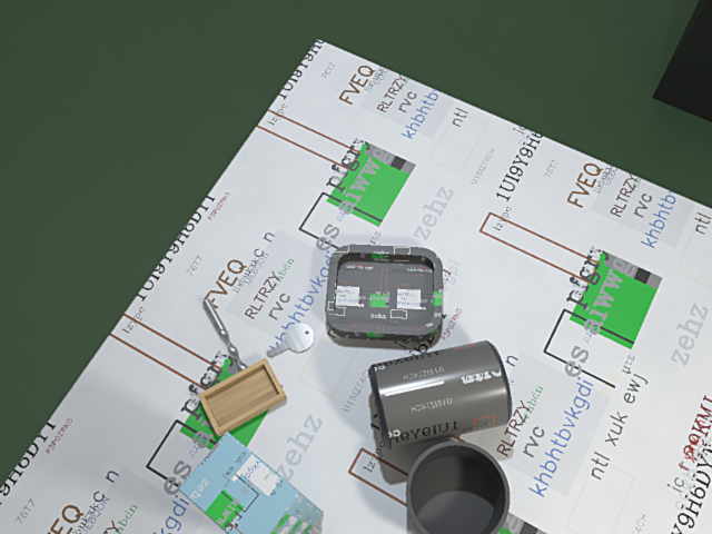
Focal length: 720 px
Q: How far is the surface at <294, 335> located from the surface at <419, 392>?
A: About 0.15 m
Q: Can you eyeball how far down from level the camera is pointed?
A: About 68 degrees
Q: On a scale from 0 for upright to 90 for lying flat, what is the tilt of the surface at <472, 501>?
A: About 90 degrees
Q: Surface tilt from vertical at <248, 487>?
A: About 90 degrees
